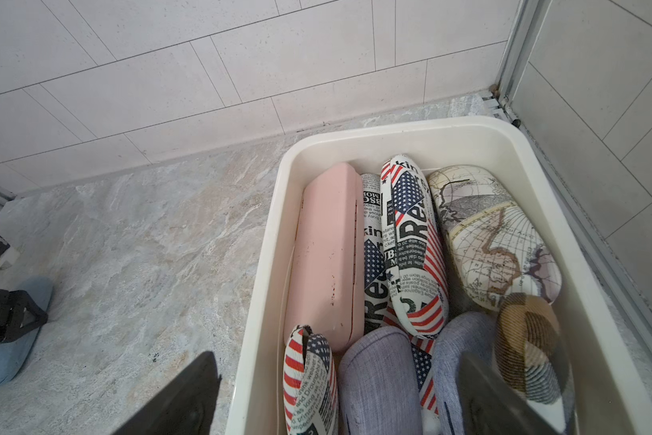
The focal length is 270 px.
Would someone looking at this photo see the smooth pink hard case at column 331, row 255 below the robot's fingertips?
No.

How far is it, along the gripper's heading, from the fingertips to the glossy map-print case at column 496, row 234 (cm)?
Around 11.0 cm forward.

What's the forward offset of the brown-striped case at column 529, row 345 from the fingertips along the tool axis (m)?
Roughly 0.031 m ahead of the tips.

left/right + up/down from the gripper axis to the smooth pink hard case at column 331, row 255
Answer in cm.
To line the gripper up with the smooth pink hard case at column 331, row 255 in its own frame, it should move 0.3 cm left and 4.2 cm down.

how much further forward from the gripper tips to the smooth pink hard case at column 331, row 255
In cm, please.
The smooth pink hard case at column 331, row 255 is 12.0 cm ahead.

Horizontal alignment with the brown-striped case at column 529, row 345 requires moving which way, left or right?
Right, that's it.

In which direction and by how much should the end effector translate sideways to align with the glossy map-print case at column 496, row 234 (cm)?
12.1 cm right or so.

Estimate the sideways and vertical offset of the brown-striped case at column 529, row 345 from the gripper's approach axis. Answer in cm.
To center the brown-striped case at column 529, row 345 on the tool axis, the gripper moves 9.9 cm right and 3.0 cm down.

